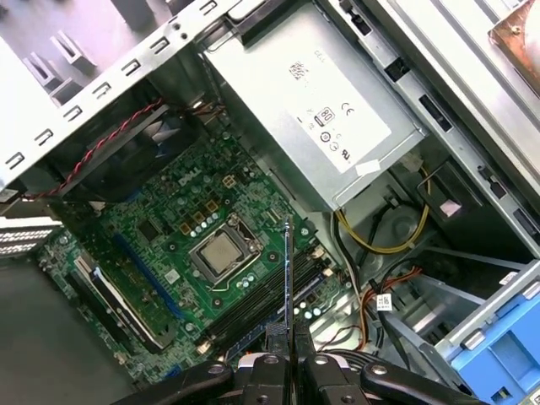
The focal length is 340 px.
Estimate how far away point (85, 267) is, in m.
0.33
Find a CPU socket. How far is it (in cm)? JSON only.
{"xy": [231, 248], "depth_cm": 34.7}
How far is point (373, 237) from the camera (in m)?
0.36
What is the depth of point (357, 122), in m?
0.21
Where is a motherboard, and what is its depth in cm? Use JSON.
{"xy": [173, 270], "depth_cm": 35.0}
